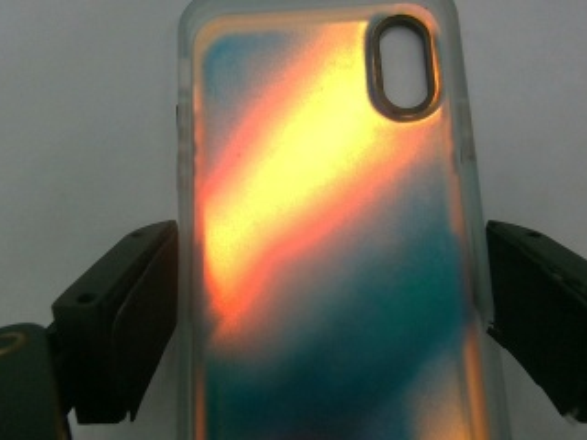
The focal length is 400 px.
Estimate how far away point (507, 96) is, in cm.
11.0
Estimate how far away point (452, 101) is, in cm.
10.1
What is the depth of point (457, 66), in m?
0.110
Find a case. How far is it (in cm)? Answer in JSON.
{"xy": [332, 312], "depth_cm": 8.5}
